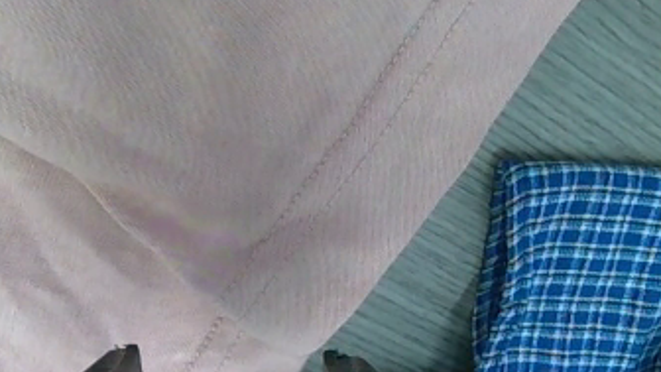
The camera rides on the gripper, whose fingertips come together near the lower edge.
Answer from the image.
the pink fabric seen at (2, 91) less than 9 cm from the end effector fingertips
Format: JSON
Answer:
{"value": true}
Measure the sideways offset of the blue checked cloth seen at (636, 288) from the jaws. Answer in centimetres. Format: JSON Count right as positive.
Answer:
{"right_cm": 10}
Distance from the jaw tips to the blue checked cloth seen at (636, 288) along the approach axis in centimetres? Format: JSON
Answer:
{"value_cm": 4}
